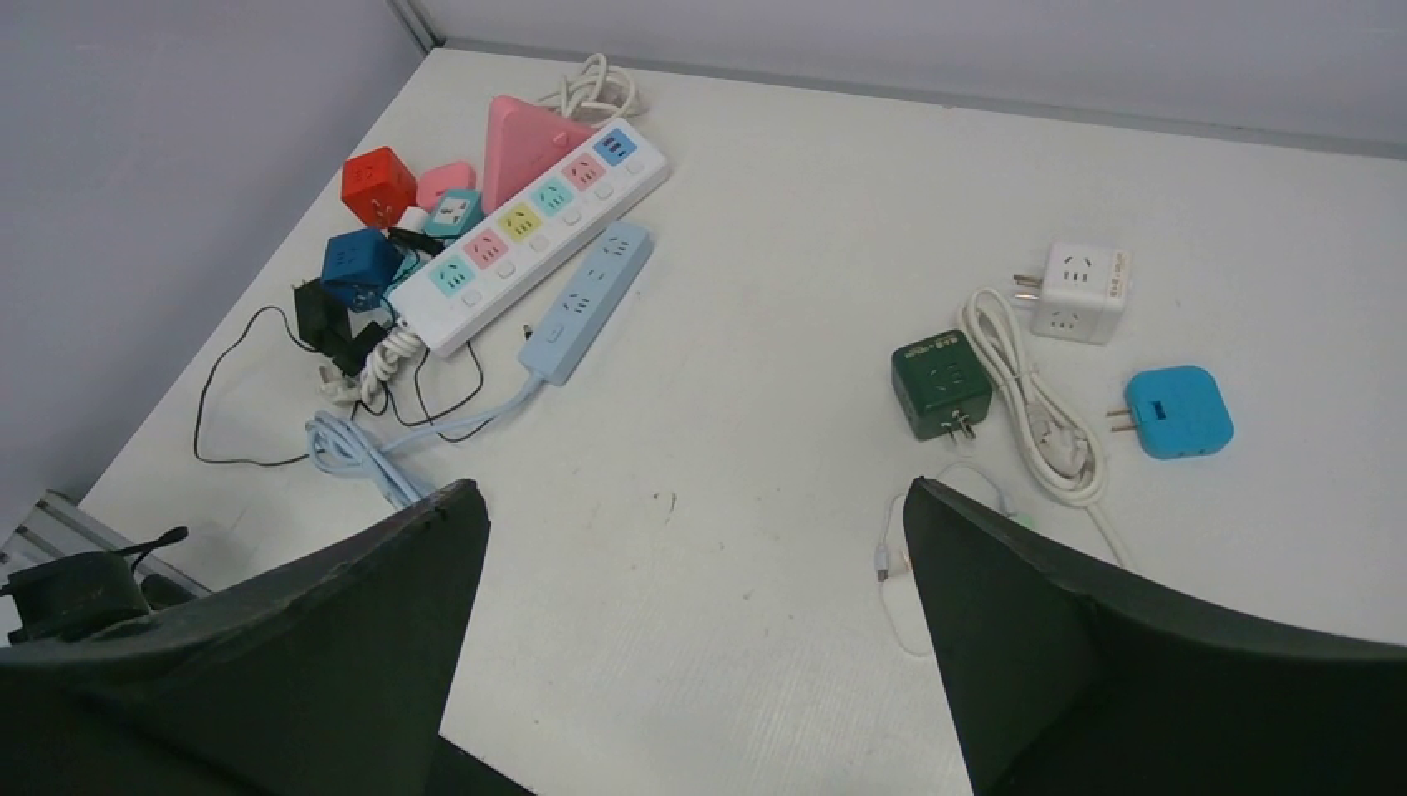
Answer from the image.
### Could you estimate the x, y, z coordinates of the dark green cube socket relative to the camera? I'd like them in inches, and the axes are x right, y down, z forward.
6.5, -0.5, 20.0

